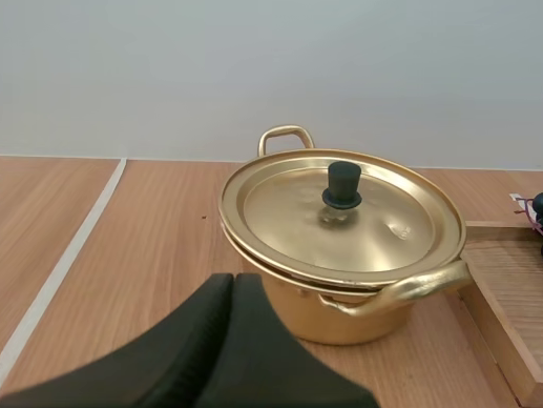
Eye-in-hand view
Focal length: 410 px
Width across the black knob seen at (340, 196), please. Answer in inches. 0.8
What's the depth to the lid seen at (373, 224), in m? 0.268
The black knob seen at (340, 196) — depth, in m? 0.277
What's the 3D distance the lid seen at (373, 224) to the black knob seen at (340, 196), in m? 0.029
